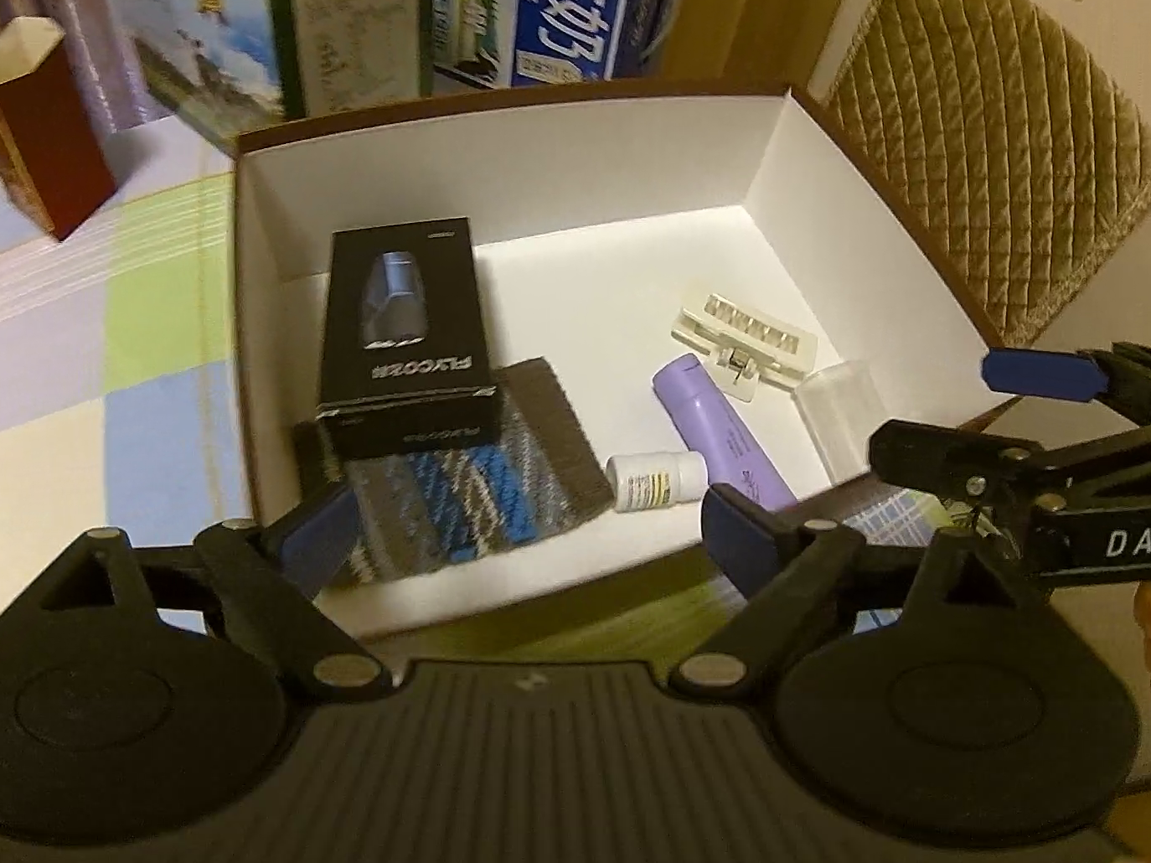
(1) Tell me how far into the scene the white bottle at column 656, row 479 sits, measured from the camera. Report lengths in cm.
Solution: 29 cm.
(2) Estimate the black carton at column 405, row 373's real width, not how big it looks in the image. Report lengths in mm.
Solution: 76 mm.
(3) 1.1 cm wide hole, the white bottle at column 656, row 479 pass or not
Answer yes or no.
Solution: No.
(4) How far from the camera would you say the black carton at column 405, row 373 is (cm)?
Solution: 27 cm.
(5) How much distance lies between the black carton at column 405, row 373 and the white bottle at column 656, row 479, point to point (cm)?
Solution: 13 cm.
